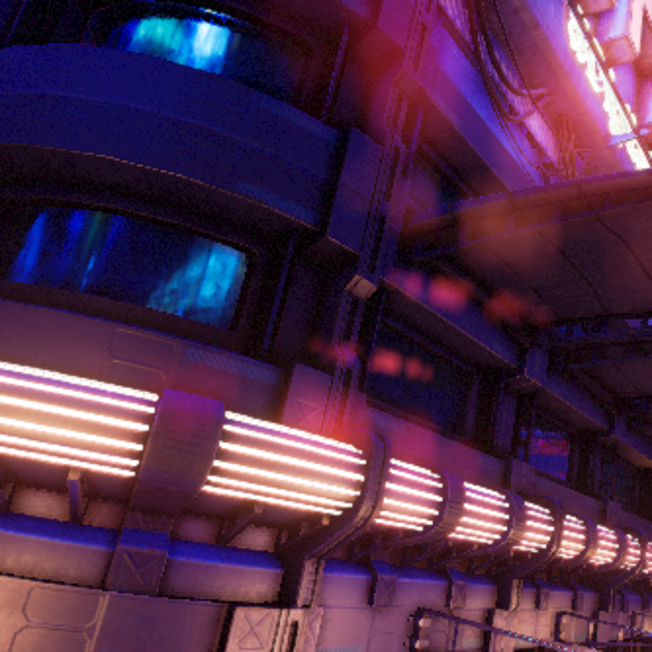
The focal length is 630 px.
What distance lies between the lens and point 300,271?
764 centimetres

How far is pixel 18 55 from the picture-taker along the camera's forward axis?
25.1ft

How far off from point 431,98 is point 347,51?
4.93 feet

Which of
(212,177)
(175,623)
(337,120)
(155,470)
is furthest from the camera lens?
(337,120)

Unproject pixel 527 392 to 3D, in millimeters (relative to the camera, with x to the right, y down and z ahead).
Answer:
(4012, 1316, 11884)

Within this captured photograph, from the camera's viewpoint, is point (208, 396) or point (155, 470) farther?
point (208, 396)

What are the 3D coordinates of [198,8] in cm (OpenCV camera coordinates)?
(-155, -402, 831)

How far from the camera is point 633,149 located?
1291 cm

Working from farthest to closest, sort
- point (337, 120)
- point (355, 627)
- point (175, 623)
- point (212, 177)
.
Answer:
point (337, 120), point (355, 627), point (212, 177), point (175, 623)

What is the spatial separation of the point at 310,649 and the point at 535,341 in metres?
6.34

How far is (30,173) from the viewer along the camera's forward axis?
7.48 metres

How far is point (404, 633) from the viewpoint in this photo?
8.28 meters

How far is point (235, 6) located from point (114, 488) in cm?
592

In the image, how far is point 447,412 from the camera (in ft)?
34.5

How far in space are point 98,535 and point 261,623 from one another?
176 cm

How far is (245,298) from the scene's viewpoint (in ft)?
24.3

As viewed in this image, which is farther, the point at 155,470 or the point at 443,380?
the point at 443,380

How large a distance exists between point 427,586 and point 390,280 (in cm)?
433

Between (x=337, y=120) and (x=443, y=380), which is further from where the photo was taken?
(x=443, y=380)

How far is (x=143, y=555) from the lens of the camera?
6.04 meters

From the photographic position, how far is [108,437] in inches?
217

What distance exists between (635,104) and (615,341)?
597 centimetres

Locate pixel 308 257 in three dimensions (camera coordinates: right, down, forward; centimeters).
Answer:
(-16, -82, 762)
